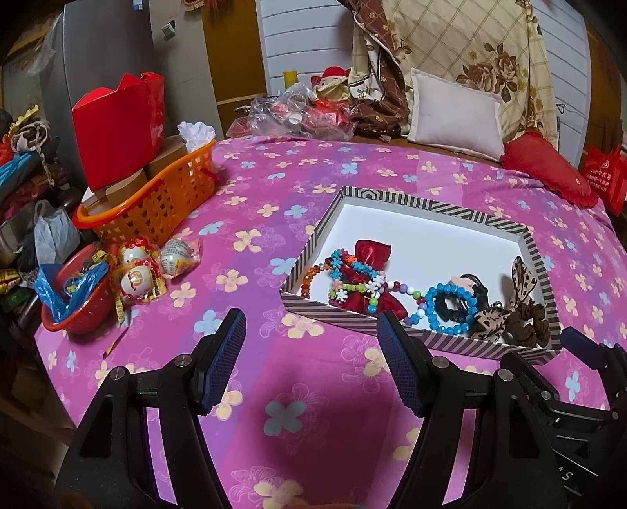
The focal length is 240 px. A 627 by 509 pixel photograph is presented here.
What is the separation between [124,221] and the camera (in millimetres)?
293

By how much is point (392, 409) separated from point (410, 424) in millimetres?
23

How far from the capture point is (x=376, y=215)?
1.226ft

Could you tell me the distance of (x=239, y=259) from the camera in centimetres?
33.3

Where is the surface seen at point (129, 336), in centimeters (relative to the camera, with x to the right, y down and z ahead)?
(-24.4, 10.8, 24.5)

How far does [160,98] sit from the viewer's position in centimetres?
32.4

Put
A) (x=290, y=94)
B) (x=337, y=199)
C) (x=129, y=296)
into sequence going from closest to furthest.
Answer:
(x=129, y=296) → (x=337, y=199) → (x=290, y=94)

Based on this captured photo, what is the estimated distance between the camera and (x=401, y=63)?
2.264ft

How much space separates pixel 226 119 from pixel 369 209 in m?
1.217

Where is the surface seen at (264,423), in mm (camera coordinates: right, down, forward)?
(-41, 150, 176)

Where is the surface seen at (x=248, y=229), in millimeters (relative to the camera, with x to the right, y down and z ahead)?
(-101, -44, 387)

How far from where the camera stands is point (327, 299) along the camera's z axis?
0.270 meters

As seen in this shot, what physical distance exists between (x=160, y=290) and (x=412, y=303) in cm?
33.4

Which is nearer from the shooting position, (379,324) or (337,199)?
(379,324)

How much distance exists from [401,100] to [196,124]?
2.446ft

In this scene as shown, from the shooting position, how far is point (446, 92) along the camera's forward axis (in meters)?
0.695

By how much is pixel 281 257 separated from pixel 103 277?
0.256 m

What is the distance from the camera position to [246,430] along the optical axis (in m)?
0.171

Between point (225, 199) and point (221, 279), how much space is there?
8.99 inches

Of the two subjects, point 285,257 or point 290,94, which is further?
point 290,94

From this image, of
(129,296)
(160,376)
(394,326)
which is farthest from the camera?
(129,296)

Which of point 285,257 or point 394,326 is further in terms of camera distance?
point 285,257

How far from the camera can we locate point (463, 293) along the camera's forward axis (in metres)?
0.221
